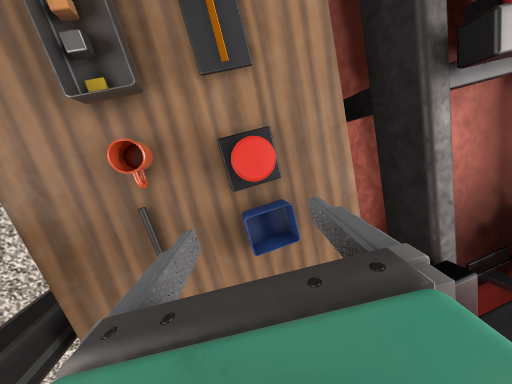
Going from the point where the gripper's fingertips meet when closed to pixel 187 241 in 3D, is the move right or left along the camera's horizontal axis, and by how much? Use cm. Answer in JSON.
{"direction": "left", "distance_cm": 5.5}

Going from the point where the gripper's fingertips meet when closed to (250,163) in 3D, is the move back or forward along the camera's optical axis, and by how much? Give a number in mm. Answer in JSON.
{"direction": "forward", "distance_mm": 231}

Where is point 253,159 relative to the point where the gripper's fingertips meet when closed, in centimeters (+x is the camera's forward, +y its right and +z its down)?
(23.1, -0.3, -10.2)

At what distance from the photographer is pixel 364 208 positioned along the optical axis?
1279 millimetres

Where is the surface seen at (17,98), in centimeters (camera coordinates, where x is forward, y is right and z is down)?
(36.4, -45.3, -17.7)

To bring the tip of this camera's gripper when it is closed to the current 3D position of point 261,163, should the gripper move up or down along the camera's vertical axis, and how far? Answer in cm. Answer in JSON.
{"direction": "up", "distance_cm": 9.4}

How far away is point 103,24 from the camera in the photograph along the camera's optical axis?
369 millimetres

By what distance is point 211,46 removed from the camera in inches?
15.92

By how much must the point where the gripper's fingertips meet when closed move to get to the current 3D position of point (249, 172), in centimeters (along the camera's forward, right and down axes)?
(23.5, -1.2, -7.4)

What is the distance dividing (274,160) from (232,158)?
94mm

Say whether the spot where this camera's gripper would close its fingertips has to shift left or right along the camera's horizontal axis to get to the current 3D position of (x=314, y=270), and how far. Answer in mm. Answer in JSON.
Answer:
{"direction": "right", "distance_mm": 23}

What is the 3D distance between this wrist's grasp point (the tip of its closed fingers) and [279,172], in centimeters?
31.0

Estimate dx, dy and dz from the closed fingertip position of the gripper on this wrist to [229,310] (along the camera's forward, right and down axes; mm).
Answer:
(-122, -6, 6)

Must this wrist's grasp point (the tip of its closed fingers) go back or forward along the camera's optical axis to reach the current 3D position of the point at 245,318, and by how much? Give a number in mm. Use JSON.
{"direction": "back", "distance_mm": 127}

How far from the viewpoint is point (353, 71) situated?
1110 millimetres

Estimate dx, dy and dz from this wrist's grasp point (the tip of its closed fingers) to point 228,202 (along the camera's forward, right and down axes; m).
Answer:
(0.295, -0.066, -0.005)

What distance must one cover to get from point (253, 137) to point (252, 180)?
93 mm

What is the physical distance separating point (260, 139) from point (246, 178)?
0.293 feet

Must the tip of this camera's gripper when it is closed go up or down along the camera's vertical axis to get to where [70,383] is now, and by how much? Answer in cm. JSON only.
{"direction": "down", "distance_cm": 1.8}

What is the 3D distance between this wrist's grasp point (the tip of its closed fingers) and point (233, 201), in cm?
30.2
